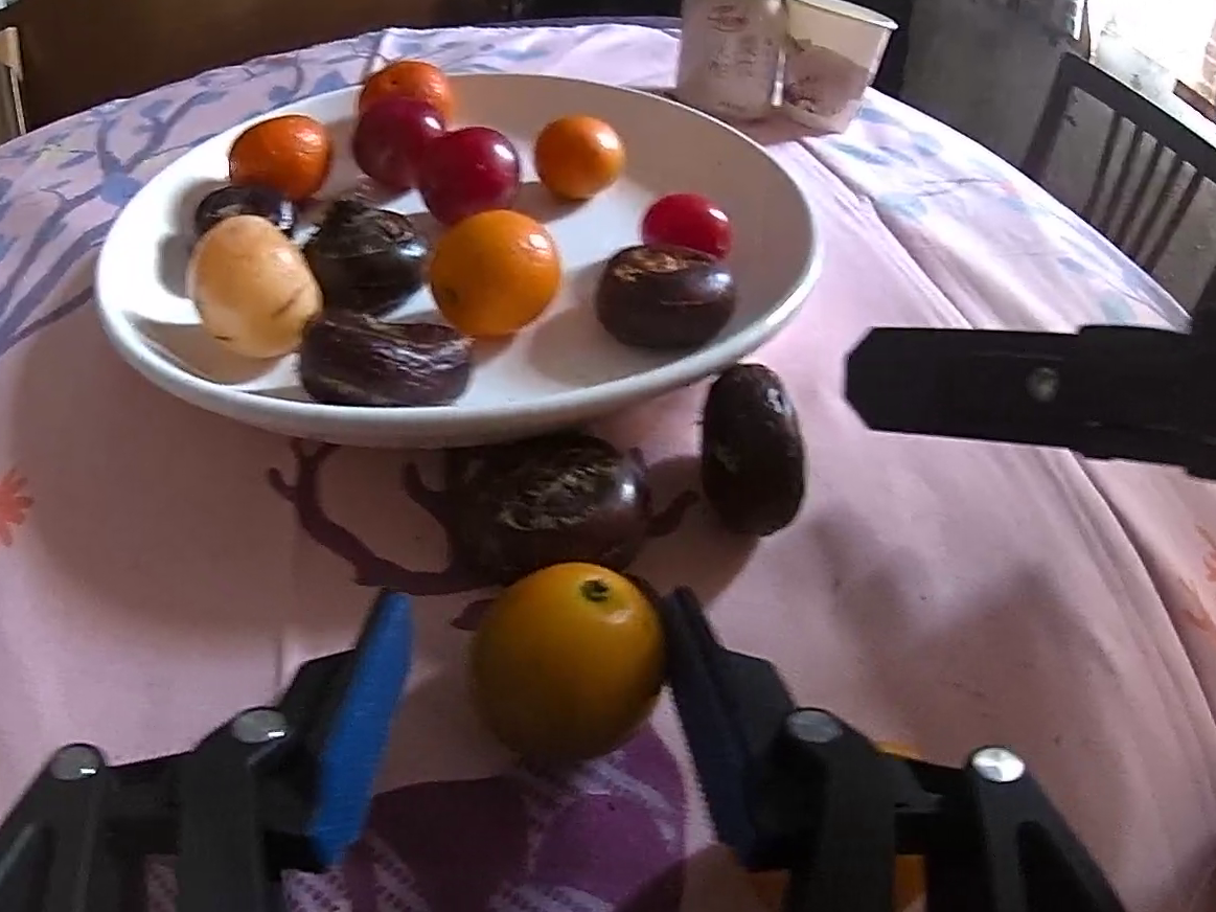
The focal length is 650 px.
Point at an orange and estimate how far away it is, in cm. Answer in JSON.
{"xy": [569, 652], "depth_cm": 10.1}
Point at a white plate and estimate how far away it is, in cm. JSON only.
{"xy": [679, 146], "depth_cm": 26.3}
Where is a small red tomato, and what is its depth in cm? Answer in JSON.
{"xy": [685, 222], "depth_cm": 19.9}
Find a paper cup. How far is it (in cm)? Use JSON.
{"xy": [835, 43], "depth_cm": 29.8}
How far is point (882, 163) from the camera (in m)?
0.315
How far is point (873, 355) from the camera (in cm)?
10.3
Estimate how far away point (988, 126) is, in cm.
107.0
